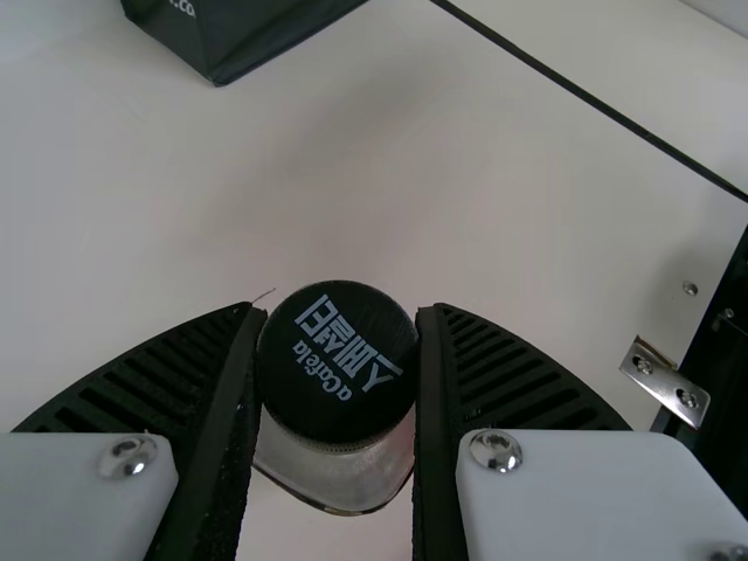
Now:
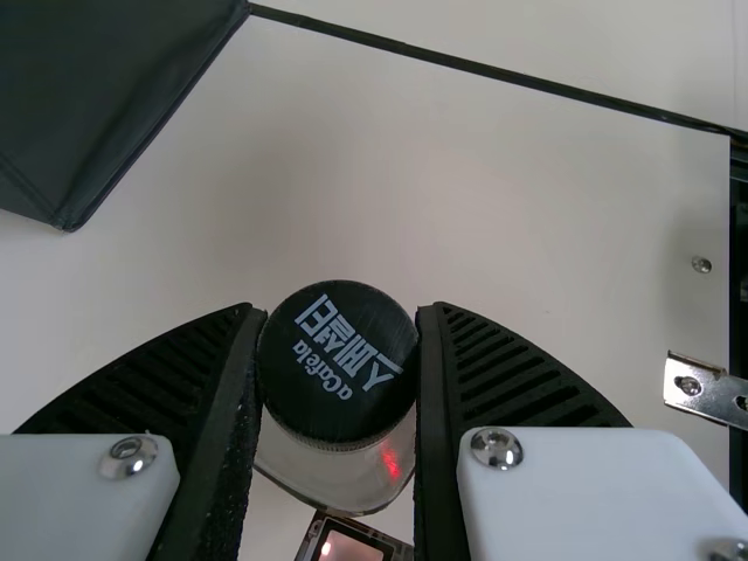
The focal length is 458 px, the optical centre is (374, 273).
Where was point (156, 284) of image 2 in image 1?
[266, 143]
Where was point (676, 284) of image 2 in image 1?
[663, 294]
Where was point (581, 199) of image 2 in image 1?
[611, 207]
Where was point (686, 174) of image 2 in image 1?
[705, 222]
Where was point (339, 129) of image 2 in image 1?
[440, 89]
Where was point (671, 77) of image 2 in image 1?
[724, 148]
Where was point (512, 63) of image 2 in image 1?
[595, 91]
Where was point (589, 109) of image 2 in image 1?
[645, 146]
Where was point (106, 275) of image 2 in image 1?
[233, 124]
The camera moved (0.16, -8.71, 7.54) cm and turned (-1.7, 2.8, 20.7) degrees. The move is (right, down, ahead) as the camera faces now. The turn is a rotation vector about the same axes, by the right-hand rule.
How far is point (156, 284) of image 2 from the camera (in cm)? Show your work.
Same point in image 1: (266, 143)
Lens distortion: small
Corrected for the turn = (266, 143) rotated by (1.7, -2.8, -20.7) degrees = (199, 178)
Disparity in y = 178 − 284 = -106 px
Pixels from centre = 178 − 273 = -95 px
Depth = (focal length × move down − pixels from centre × move ahead) ÷ disparity = (458 × (-8.71) − (-95) × 7.54) ÷ (-106) = (-3989.18 − (-716.3)) ÷ (-106) = -3272.88 ÷ (-106) = 30.9 cm
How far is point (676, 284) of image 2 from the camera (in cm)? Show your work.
Same point in image 1: (663, 294)
Lens distortion: small
Corrected for the turn = (663, 294) rotated by (1.7, -2.8, -20.7) degrees = (620, 183)
Disparity in y = 183 − 284 = -101 px
Pixels from centre = 183 − 273 = -90 px
Depth = (focal length × move down − pixels from centre × move ahead) ÷ disparity = (458 × (-8.71) − (-90) × 7.54) ÷ (-101) = (-3989.18 − (-678.6)) ÷ (-101) = -3310.58 ÷ (-101) = 32.8 cm
